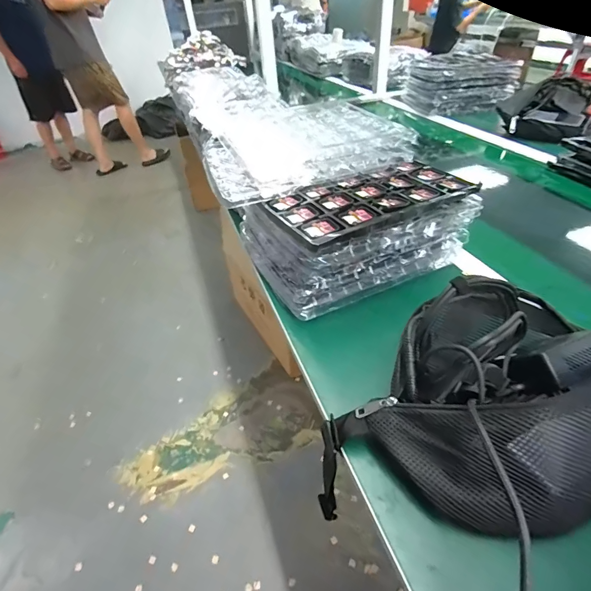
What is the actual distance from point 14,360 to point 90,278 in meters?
0.466

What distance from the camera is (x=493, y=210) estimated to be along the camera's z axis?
2.054 m

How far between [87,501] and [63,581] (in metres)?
0.186

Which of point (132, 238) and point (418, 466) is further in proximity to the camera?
point (132, 238)

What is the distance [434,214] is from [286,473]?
0.862m

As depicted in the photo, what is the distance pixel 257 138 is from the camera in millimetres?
973

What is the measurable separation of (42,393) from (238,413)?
0.882 metres

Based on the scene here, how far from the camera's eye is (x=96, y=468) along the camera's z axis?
110.0 cm

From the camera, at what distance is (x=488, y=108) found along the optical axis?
118.5 centimetres

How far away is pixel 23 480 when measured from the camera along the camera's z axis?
1.083m

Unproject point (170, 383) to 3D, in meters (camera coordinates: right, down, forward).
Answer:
(-0.460, 0.322, 1.322)

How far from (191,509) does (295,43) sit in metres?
2.364

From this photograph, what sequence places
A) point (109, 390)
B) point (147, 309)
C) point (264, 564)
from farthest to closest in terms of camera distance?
point (147, 309) → point (109, 390) → point (264, 564)

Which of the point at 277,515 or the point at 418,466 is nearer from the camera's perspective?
the point at 418,466

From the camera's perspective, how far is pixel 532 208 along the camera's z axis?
1779 mm

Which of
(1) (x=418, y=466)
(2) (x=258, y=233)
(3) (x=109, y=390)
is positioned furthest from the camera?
(3) (x=109, y=390)

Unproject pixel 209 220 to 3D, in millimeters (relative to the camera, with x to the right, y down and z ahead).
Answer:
(-522, -455, 2179)

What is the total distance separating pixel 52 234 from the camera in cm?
198.6

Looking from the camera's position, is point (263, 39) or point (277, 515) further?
point (263, 39)

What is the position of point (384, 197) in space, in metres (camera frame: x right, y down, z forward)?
(0.127, -0.140, 0.513)

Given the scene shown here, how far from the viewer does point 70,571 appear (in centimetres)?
89.4

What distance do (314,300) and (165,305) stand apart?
1.416 m

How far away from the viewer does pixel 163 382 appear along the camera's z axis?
52.14 inches
